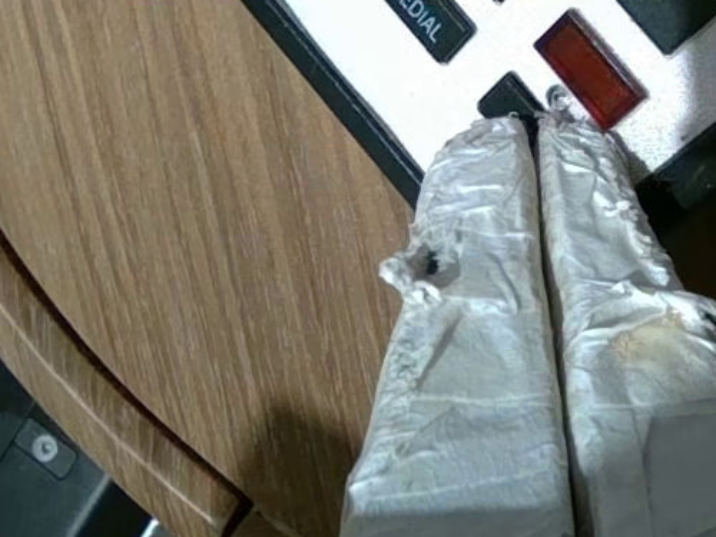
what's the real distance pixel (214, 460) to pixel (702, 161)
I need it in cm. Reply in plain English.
The real-world distance between pixel (214, 460) and pixel (702, 161) is approximately 14.2 centimeters.
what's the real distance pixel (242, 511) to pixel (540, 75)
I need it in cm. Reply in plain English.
The real-world distance between pixel (242, 511) and pixel (540, 75) is approximately 13.6 centimeters.
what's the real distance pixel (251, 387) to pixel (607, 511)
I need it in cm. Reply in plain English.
The real-world distance between pixel (251, 387) and pixel (607, 511) is approximately 13.9 centimeters.
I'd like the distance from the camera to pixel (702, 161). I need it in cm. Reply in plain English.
The depth of pixel (702, 161) is 11.2 centimeters.
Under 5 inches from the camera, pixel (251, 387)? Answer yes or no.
No.
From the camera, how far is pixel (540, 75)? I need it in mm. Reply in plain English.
The distance from the camera to pixel (540, 75) is 120 millimeters.
